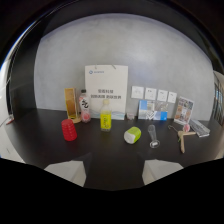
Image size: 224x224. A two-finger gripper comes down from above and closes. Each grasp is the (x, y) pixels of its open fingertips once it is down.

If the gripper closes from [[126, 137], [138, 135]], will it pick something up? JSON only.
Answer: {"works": false, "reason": "too_narrow"}

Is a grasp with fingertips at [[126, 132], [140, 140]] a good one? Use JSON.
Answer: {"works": true}

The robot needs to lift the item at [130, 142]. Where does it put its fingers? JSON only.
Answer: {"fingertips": [[123, 137], [141, 135]]}

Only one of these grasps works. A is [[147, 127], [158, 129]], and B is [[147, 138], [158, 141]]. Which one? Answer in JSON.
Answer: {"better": "B", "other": "slips"}

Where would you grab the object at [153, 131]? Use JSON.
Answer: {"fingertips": [[146, 136], [157, 137]]}

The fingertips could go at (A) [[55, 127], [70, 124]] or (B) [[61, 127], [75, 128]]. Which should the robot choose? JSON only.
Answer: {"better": "B", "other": "finger_hits_object"}

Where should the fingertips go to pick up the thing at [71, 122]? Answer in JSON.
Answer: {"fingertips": [[60, 129], [76, 125]]}

